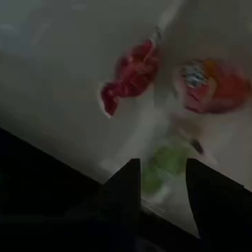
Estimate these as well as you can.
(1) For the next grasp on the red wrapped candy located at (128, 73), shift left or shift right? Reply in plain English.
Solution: With the gripper as reference, the red wrapped candy located at (128, 73) sits to the left.
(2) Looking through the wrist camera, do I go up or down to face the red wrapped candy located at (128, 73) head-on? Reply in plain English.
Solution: For the jaws to point directly at the red wrapped candy located at (128, 73), the camera frame direction is up.
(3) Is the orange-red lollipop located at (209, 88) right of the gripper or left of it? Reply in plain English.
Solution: Relative to the gripper, the orange-red lollipop located at (209, 88) is on the right.
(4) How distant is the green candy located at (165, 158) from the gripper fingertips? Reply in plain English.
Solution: The gap between the jaw tips and the green candy located at (165, 158) is about 2 in.
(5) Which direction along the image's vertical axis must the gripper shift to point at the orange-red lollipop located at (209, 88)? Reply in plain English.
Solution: Judging by the wrist camera, the tool tip reaches alignment with the orange-red lollipop located at (209, 88) by moving up.
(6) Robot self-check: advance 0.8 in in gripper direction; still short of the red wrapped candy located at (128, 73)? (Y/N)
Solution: Y
